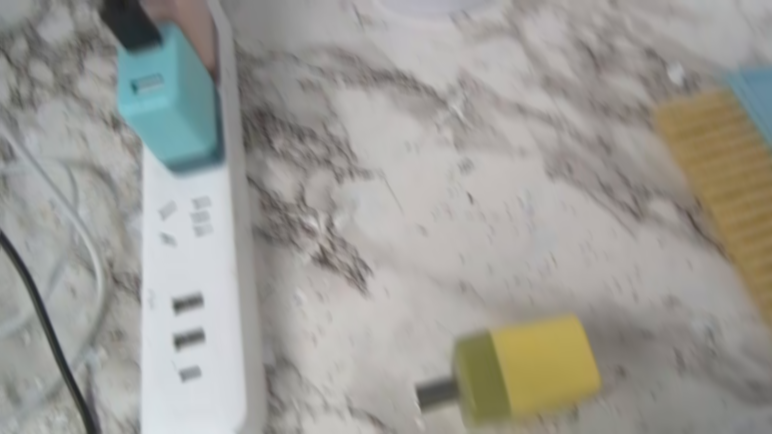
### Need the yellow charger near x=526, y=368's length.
Approx. 0.063 meters.

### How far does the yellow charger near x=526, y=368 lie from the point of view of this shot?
Approx. 0.170 meters.

